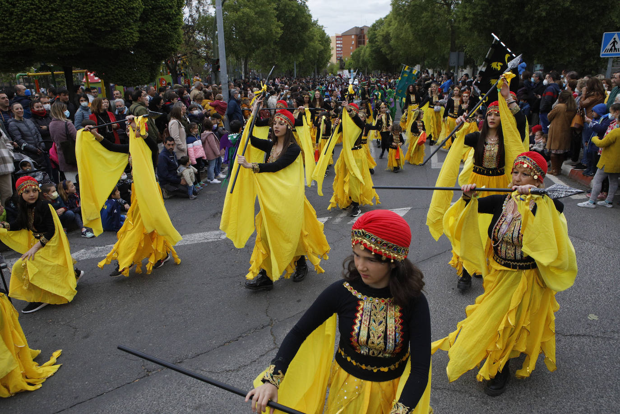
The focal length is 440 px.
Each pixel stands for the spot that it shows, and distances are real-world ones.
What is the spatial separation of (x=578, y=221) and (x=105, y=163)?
725cm

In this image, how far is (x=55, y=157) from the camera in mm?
8594

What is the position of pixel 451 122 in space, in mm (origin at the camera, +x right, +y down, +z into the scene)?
(4261, -2535, 13398)

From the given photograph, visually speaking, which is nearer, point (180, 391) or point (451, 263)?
point (180, 391)

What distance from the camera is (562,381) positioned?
3.57 meters

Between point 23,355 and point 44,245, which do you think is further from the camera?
point 44,245

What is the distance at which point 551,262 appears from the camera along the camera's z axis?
3.06m

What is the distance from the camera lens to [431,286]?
527cm

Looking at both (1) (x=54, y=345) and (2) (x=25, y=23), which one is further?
(2) (x=25, y=23)

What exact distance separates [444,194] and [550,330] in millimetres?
1899

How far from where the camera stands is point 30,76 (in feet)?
64.6

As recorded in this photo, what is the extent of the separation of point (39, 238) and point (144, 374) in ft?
7.14

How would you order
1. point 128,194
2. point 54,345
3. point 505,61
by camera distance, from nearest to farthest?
point 54,345 → point 505,61 → point 128,194

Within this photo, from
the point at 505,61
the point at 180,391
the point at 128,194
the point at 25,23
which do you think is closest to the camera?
the point at 180,391

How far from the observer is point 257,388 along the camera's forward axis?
6.86 ft

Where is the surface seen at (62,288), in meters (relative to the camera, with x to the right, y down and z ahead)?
(-2.79, 0.92, 5.02)

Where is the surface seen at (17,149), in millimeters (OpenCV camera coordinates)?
(-5480, -1079, 8344)

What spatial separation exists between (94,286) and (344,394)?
4.38m

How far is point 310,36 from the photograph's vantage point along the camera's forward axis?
180ft

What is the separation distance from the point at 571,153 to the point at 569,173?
39.0 inches

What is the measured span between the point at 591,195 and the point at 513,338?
587 cm

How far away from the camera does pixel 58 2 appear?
11211mm

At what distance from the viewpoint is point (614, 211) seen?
767 centimetres
